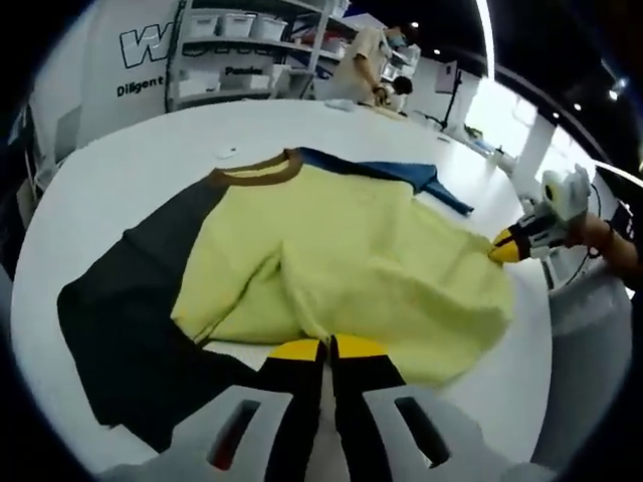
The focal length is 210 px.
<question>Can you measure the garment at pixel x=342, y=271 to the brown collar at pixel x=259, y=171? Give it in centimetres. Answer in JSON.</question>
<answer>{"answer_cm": 18.6}</answer>
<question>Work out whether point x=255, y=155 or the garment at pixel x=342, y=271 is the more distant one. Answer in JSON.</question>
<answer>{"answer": "point x=255, y=155"}</answer>
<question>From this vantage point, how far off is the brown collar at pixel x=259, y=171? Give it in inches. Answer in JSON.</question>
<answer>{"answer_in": 10.4}</answer>
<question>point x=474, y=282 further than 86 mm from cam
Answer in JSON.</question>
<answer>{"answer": true}</answer>
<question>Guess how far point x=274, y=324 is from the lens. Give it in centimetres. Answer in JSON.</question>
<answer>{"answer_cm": 12.7}</answer>
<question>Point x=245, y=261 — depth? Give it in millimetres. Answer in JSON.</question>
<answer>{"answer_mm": 158}</answer>
